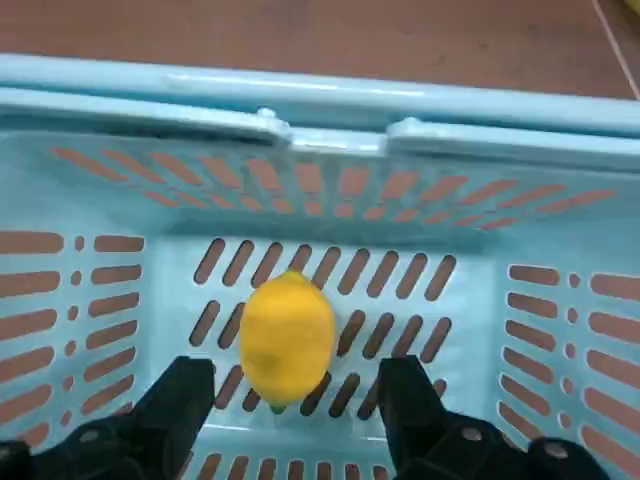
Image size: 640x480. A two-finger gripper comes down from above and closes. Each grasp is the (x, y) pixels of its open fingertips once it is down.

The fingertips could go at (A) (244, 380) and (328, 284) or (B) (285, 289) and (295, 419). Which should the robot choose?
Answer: A

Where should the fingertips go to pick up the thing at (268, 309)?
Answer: [[229, 338], [350, 330]]

